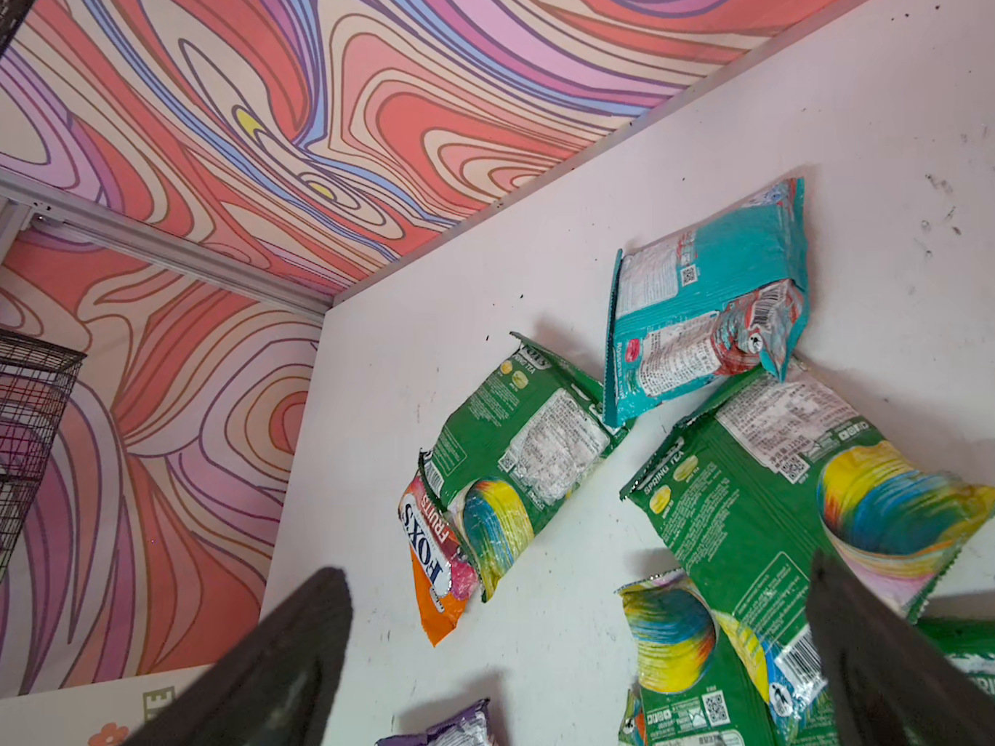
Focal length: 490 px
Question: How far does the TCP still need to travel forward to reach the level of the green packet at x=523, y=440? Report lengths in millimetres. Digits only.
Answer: 231

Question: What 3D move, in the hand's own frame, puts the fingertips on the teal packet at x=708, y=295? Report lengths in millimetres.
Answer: right by 94, down by 47 and forward by 229

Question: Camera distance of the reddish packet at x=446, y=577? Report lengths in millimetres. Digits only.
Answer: 401

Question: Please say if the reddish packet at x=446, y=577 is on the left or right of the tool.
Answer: left

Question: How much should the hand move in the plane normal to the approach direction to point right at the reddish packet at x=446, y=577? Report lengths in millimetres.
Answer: left by 98 and down by 274

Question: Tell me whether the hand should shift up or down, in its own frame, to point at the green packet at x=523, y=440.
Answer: down

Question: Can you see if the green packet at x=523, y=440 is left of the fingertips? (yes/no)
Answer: yes

